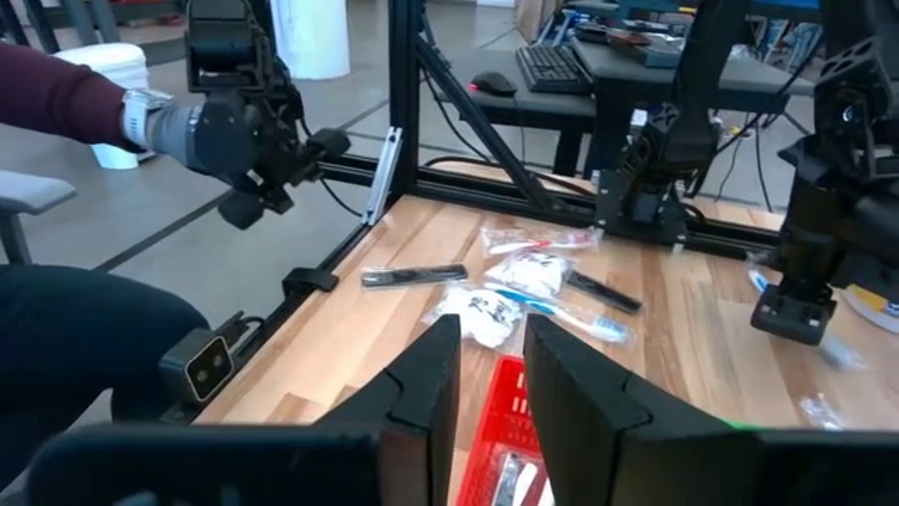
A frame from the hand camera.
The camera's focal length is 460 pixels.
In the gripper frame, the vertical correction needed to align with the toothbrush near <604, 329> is 190mm down.
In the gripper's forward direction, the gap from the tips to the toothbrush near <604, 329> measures 331mm.
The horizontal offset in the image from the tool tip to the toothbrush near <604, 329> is 155mm to the right.
